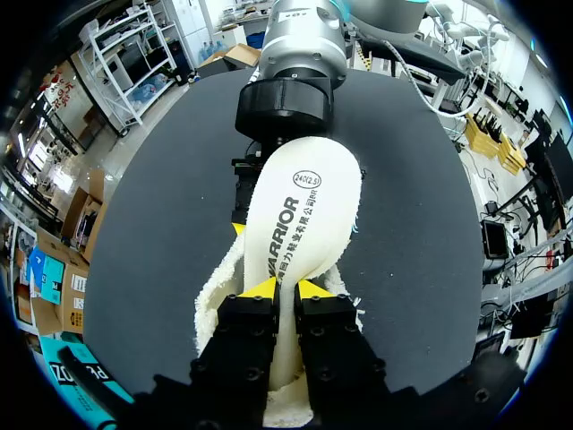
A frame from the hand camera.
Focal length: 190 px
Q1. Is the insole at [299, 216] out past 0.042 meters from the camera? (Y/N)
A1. Y

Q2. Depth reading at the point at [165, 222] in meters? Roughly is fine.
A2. 0.23

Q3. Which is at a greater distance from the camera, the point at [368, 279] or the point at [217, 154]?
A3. point at [217, 154]

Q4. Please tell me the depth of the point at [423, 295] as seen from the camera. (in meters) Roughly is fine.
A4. 0.16

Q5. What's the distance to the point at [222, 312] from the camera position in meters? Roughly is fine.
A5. 0.07

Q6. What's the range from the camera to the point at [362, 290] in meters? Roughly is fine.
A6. 0.17

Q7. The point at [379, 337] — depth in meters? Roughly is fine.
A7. 0.15

